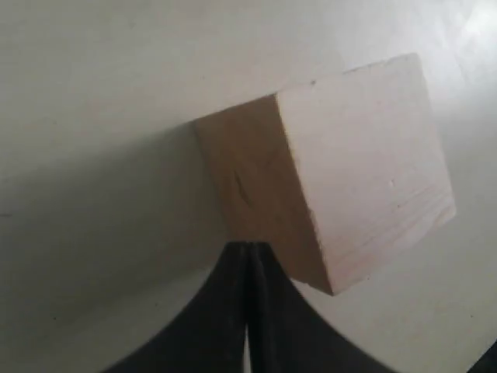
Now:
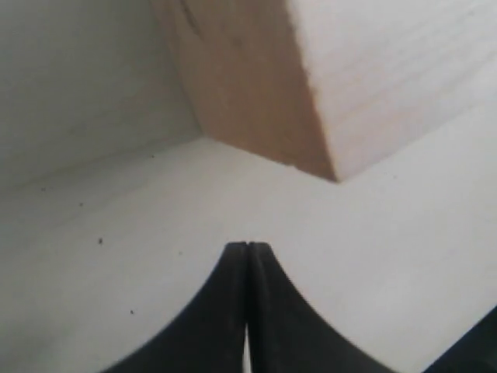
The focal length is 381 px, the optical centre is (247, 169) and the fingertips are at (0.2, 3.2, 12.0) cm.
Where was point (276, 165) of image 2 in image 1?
[297, 282]
